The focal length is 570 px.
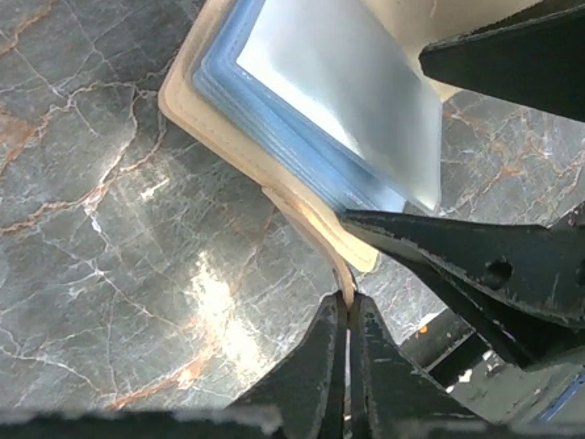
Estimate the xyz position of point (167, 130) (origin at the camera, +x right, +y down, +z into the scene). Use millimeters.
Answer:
(-39, -28, 188)

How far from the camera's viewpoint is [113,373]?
0.607 feet

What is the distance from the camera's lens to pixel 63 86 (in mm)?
173

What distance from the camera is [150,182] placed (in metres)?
0.187

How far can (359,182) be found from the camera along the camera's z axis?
18.9cm

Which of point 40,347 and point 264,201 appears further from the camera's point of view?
point 264,201

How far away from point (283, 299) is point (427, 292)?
0.237 feet

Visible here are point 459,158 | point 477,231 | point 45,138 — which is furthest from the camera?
point 459,158

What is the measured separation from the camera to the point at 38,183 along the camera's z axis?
0.172 meters

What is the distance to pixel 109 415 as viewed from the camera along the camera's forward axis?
3.5 cm

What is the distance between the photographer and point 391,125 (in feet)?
0.644

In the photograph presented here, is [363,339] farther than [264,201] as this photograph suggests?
No

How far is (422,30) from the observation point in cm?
21.5

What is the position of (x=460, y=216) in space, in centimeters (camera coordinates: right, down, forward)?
(7.7, -0.1, 25.4)

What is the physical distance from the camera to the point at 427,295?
0.811 feet

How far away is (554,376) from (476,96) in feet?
0.522

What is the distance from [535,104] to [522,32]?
0.036 metres

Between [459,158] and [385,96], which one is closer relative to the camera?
[385,96]

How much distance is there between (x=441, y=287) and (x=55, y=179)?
123 mm

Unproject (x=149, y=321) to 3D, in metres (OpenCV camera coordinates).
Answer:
(-0.046, 0.033, 0.189)

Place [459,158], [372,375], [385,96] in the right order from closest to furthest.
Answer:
1. [372,375]
2. [385,96]
3. [459,158]

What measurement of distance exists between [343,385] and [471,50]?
0.453ft
